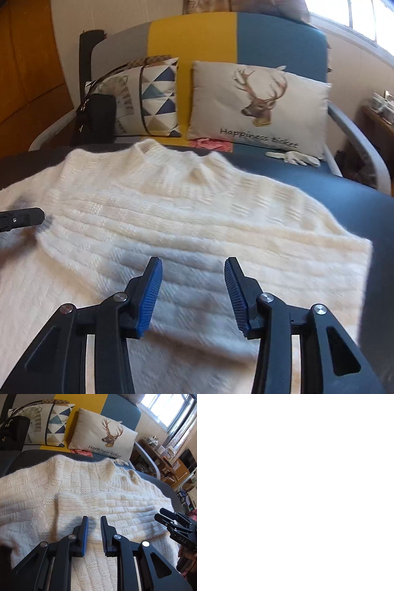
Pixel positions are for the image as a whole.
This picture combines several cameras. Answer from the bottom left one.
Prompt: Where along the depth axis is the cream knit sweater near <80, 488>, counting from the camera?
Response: About 169 mm.

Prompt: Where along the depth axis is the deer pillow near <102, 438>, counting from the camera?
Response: About 550 mm.

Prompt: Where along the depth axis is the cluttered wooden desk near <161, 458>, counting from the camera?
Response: About 877 mm.

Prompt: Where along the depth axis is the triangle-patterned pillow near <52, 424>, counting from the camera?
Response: About 395 mm.

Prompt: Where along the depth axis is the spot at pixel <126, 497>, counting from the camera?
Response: About 199 mm.

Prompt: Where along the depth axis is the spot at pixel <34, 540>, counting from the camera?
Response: About 87 mm.

